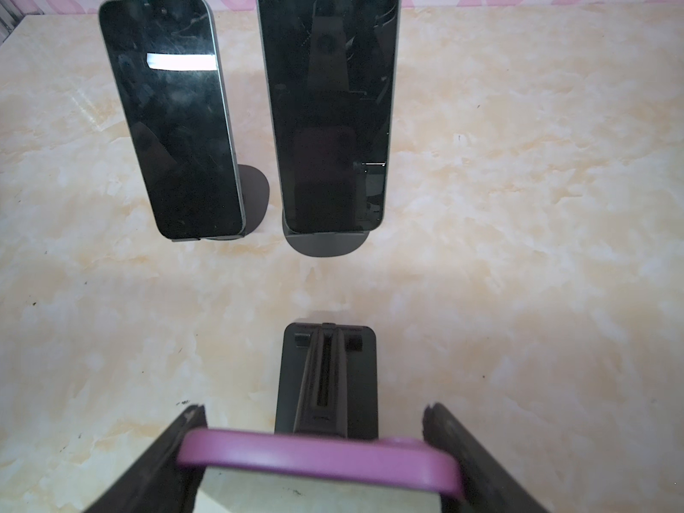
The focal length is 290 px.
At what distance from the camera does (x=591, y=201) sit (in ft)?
0.901

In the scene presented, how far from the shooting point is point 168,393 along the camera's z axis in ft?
0.670

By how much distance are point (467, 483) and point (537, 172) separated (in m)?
0.290

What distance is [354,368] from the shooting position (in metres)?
0.208

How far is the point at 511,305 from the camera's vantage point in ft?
0.774

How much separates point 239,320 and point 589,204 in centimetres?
31.4

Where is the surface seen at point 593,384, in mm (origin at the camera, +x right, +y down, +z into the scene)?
(169, 82, 213)

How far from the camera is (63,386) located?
204 mm

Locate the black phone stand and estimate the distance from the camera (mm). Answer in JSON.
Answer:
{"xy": [326, 377], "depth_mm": 167}

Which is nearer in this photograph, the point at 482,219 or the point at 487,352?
the point at 487,352

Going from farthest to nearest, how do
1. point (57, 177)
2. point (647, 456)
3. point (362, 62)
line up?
point (57, 177), point (647, 456), point (362, 62)

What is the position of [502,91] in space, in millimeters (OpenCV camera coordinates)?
(169, -166, 328)

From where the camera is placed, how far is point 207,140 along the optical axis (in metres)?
0.194

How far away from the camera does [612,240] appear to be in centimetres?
26.0

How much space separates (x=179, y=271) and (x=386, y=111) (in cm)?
20.7

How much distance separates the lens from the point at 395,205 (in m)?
0.272

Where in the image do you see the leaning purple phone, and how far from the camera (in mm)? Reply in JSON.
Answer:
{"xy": [313, 458], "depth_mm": 65}

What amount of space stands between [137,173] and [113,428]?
8.94 inches

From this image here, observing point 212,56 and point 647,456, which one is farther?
point 647,456
